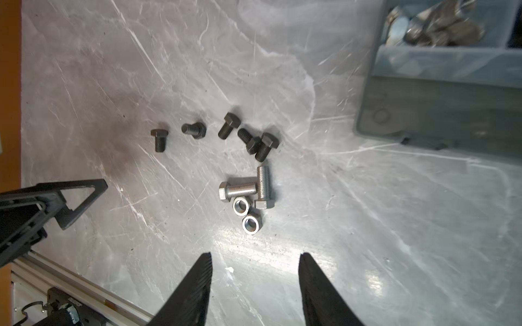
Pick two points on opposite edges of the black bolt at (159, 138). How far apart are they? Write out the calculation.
Actual span ≈ 3.5 cm
Opposite edges: (159, 129), (159, 152)
Span in pixels = 152 - 129 = 23 px
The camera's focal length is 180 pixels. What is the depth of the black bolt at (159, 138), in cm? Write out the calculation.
Depth = focal length · actual span / span in pixels = 180 · 3.5 / 23 = 27.4 cm
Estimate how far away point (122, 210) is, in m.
0.35
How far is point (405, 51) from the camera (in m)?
0.14
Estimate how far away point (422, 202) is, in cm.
18.5
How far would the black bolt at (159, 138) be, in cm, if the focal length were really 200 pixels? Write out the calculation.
Depth = focal length · actual span / span in pixels = 200 · 3.5 / 23 = 30.4 cm
